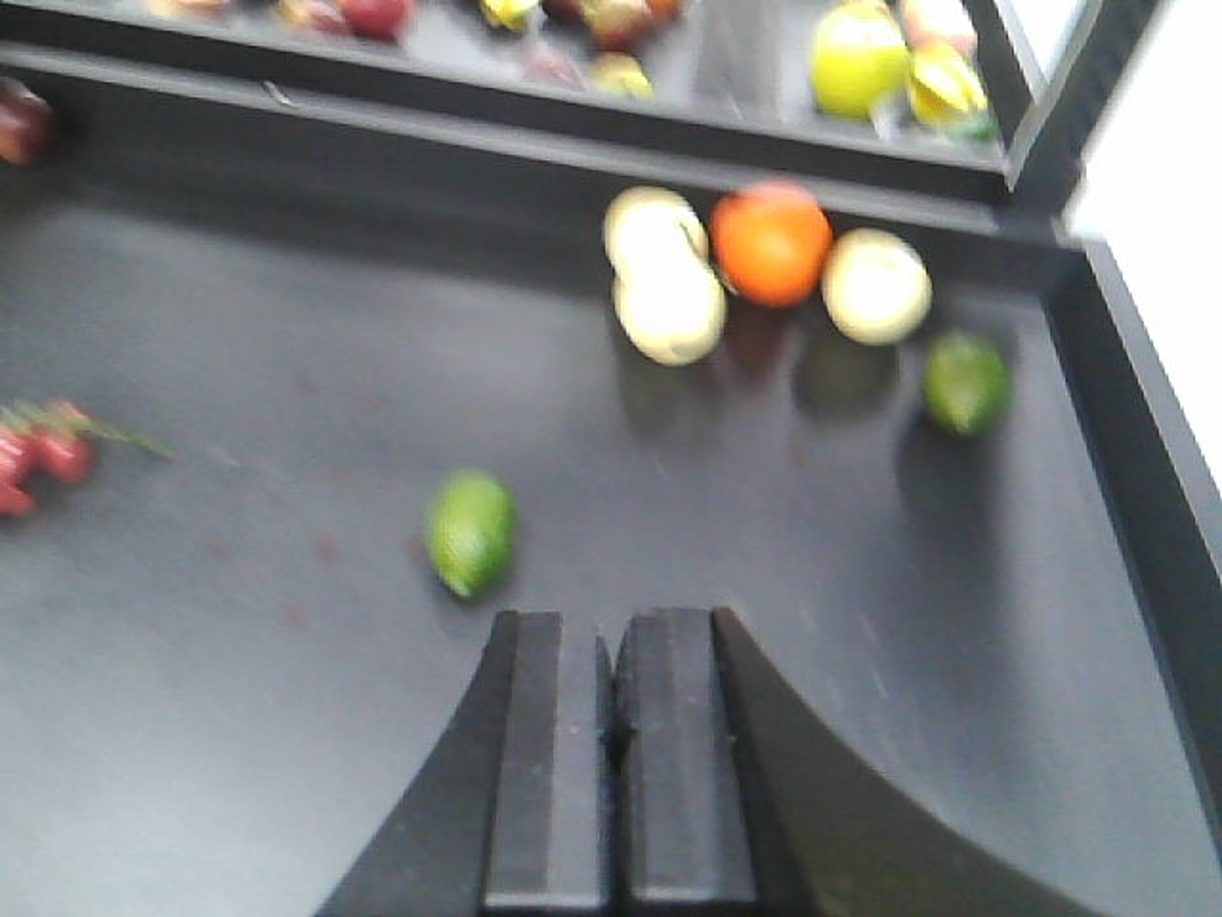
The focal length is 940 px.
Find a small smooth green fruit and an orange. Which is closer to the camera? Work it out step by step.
Small smooth green fruit: pixel (472, 520), depth ≈ 55.9 cm
Orange: pixel (770, 228), depth ≈ 76.6 cm
Compare the depths: 55.9 < 76.6
Closer to the camera: small smooth green fruit
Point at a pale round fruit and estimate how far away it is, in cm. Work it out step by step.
Position in the image: (875, 277)
Edges: (823, 287), (930, 287)
Size in pixels = 930 - 823 = 107 px
Physical size ≈ 8.5 cm
Distance from the camera = focal length × physical size / size in pixels = 940 × 8.5 / 107 = 74.7 cm
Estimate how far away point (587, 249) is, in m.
0.856
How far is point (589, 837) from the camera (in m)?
0.079
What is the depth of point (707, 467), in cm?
67.5
